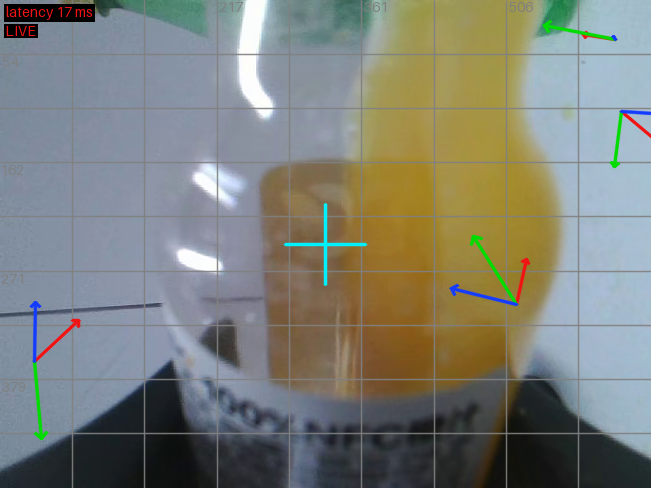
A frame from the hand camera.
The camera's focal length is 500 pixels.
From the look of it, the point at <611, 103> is 213 millimeters from the camera.
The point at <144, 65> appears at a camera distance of 396 millimeters.
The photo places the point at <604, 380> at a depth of 217 millimeters.
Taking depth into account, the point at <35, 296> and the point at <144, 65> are 207 millimeters apart.
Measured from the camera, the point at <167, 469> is 76 millimeters away.
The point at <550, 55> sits 259 millimeters from the camera.
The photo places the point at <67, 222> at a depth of 406 millimeters.
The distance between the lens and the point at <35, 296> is 411 millimeters.
